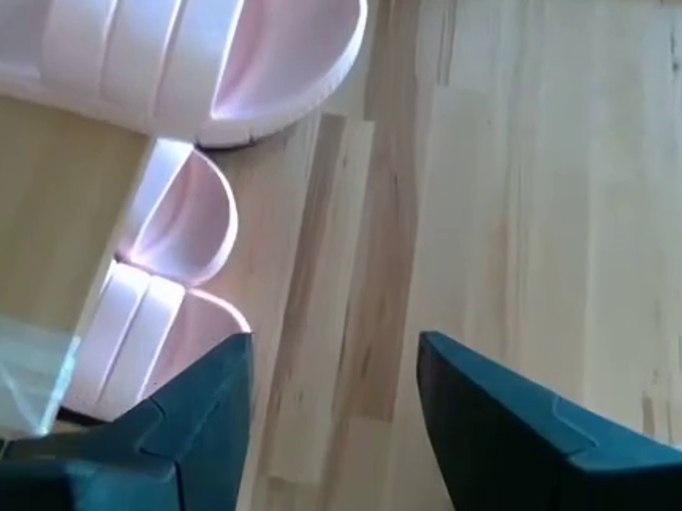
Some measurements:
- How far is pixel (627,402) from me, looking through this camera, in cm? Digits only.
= 38.9
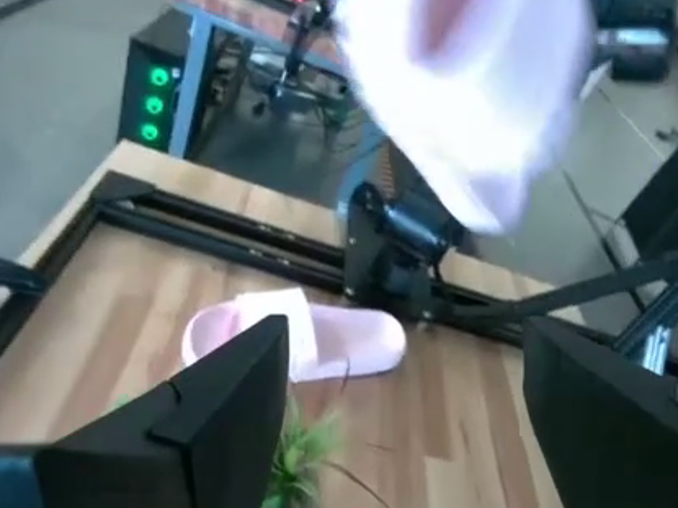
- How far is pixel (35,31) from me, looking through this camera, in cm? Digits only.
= 262.2
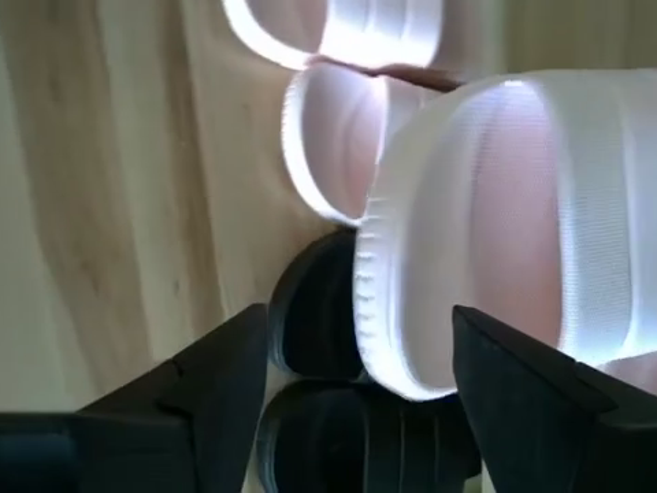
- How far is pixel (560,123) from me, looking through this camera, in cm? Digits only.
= 15.3
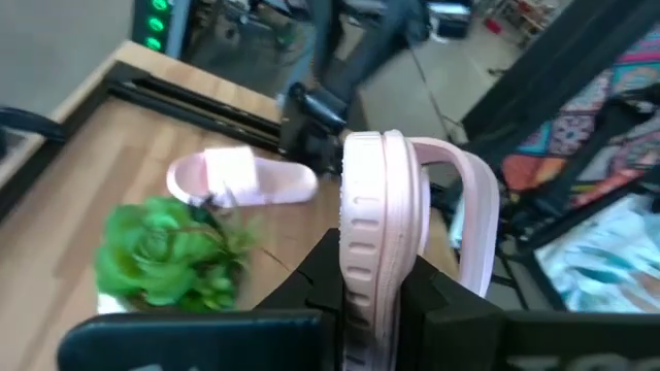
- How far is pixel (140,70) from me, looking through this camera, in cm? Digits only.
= 61.8
